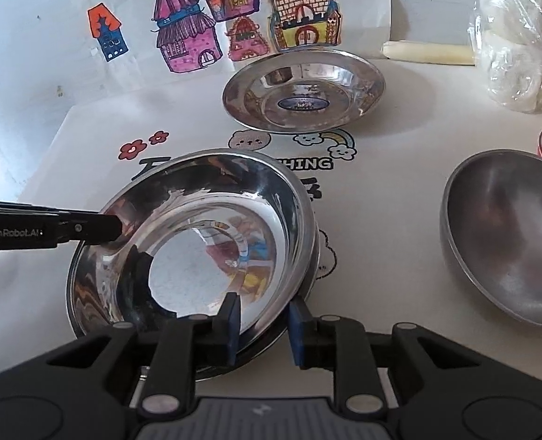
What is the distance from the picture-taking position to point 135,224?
0.676ft

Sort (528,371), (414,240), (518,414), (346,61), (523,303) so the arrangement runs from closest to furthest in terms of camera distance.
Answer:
(518,414), (528,371), (523,303), (414,240), (346,61)

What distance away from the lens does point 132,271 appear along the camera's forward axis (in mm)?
193

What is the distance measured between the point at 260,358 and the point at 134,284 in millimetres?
85

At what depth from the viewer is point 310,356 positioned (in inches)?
3.70

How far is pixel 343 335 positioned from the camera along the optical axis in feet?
0.287

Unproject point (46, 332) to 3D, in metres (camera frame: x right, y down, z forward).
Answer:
(-0.173, 0.088, 0.217)

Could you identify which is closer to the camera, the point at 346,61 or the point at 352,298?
the point at 352,298

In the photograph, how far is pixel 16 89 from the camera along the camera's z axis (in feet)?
1.351

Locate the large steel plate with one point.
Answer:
(184, 241)

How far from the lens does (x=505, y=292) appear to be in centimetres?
17.8

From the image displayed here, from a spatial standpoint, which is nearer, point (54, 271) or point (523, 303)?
point (523, 303)

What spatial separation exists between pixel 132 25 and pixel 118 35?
0.024m

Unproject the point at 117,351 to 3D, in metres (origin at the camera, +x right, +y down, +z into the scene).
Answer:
(-0.036, 0.031, 0.072)

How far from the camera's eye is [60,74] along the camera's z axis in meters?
0.401

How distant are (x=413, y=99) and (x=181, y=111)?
0.818ft

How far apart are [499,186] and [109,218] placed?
0.243 m

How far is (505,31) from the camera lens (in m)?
0.240
